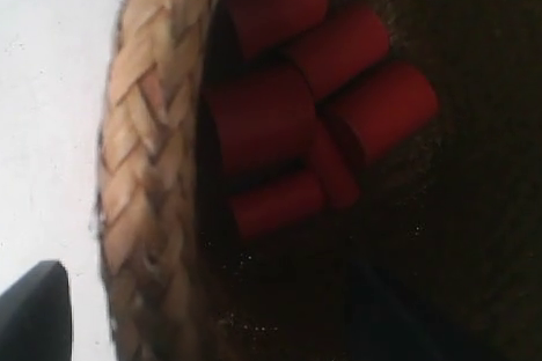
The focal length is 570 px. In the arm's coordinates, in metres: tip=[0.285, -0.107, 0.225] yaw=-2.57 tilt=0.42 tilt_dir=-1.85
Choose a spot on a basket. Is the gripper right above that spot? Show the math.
Basket: at (447, 218)
Spot straight below the gripper: (82, 175)
Gap right in the picture ≈ 0.196 m
Gap up in the picture ≈ -0.025 m
Picture right, in the arm's axes = (cos(yaw), sin(yaw)) = (cos(-2.57), sin(-2.57)) = (-0.841, -0.541)
Picture up, in the arm's axes = (-sin(yaw), cos(yaw)) = (0.541, -0.841)
Move = gap right × picture right + gap up × picture up = 0.196 × (-0.841, -0.541) + (-0.025) × (0.541, -0.841) = (-0.178, -0.085) m
Goal = tip + move = (0.285, -0.107) + (-0.178, -0.085) = (0.107, -0.192) m
Length of the move = √((-0.178)² + (-0.085)²) = 0.197 m
Lined up (within 0.02 m)? 0.197 ≥ 0.02, so no
